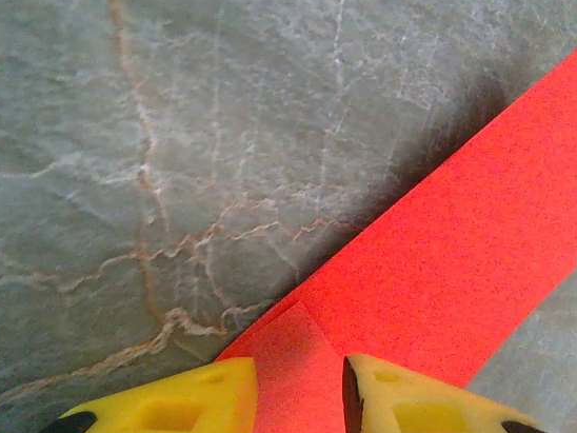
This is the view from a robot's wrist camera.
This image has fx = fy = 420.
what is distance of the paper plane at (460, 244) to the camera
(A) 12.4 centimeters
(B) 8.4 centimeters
(A)
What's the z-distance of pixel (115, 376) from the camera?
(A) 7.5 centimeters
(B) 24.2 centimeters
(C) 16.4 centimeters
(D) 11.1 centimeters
(A)
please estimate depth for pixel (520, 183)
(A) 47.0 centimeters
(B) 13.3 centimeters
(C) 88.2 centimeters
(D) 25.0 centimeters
(B)
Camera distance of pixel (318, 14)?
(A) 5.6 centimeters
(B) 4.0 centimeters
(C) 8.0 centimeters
(C)
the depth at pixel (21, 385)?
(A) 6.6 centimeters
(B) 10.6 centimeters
(A)
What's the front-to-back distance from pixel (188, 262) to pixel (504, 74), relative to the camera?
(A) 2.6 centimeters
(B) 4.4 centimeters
(B)
